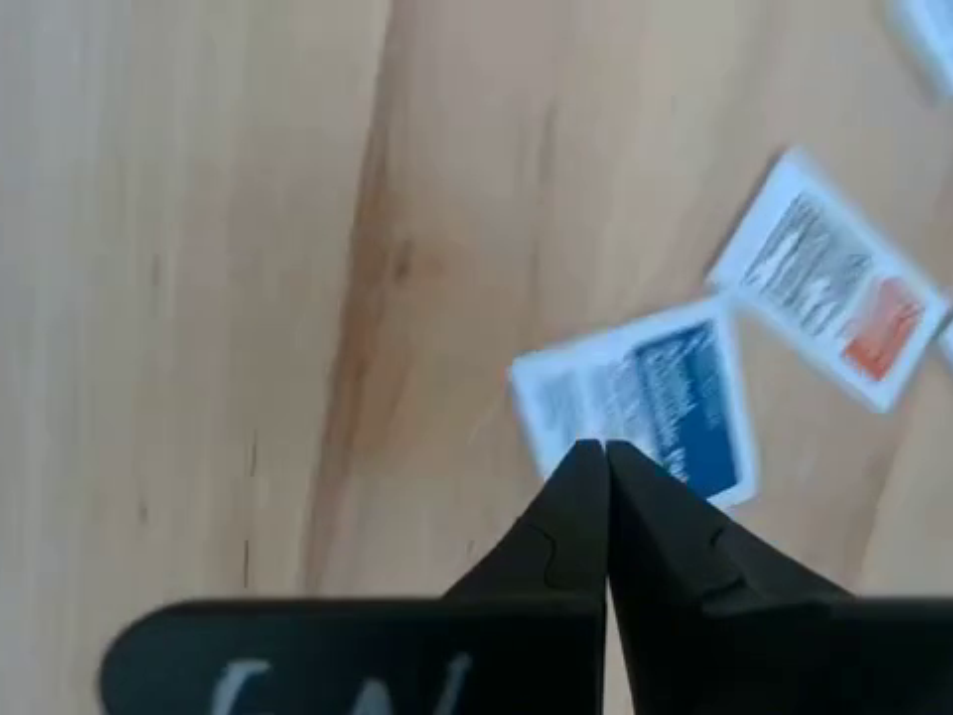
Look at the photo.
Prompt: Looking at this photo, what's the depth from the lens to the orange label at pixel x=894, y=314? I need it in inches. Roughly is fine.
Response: The camera sees the orange label at pixel x=894, y=314 at a depth of 6 inches.

